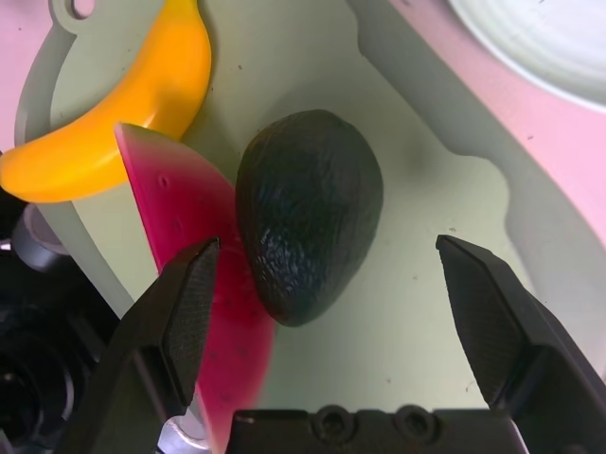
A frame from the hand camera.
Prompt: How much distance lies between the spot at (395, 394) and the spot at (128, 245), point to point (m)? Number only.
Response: 0.169

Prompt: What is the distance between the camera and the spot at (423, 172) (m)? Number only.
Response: 0.165

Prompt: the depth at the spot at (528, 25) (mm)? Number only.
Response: 141

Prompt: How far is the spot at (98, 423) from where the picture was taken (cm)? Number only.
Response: 6.3

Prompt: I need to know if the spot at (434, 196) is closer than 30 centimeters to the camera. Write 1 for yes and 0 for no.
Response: 1

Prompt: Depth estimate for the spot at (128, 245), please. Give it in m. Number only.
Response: 0.219

